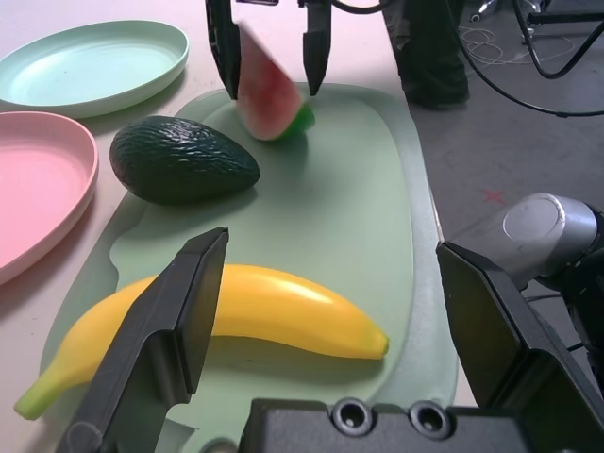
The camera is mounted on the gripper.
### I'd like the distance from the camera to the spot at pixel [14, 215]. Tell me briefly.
25.2 centimetres from the camera.

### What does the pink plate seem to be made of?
The pink plate seems to be made of plastic.

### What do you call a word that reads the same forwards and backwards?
A word that reads the same forwards and backwards is called a palindrome.

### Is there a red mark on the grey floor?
Yes, there is.

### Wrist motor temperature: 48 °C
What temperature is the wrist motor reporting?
The wrist motor is reporting 48 °C.

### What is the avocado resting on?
The avocado is resting on a pale green board or mat on a light-coloured table.

